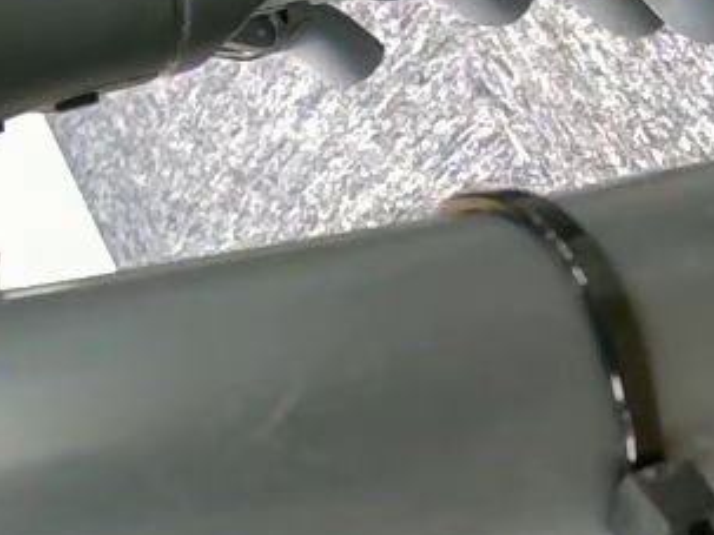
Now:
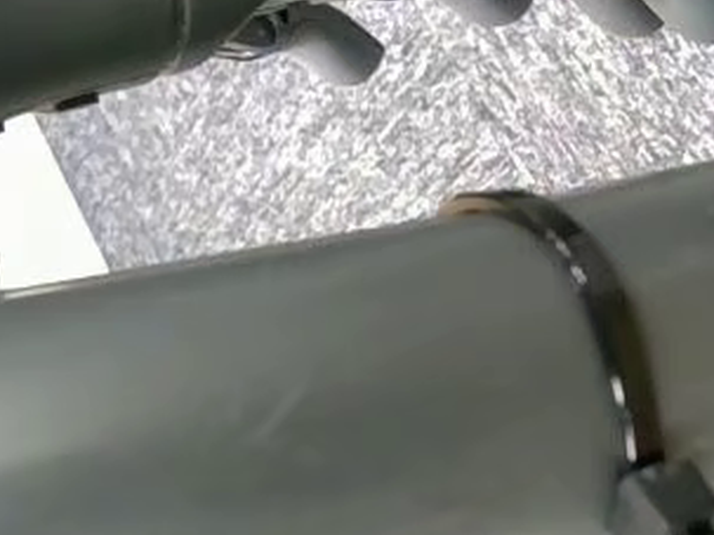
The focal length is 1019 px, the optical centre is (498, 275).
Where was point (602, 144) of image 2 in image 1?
[598, 124]
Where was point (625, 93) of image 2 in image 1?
[623, 73]
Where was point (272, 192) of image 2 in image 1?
[266, 163]
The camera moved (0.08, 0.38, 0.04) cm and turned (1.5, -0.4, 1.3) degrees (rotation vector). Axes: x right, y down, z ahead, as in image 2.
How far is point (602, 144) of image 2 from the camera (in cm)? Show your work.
Match in image 1: (598, 124)
Lens distortion: small
Corrected for the turn = (598, 124) rotated by (-1.5, 0.4, -1.3) degrees = (602, 149)
Shift in y = 149 - 144 = 5 px, too small to triangulate
Depth ≈ 81.2 cm
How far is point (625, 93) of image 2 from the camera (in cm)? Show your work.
Match in image 1: (623, 73)
Lens distortion: small
Corrected for the turn = (623, 73) rotated by (-1.5, 0.4, -1.3) degrees = (625, 98)
Shift in y = 98 - 93 = 5 px, too small to triangulate
Depth ≈ 78.7 cm
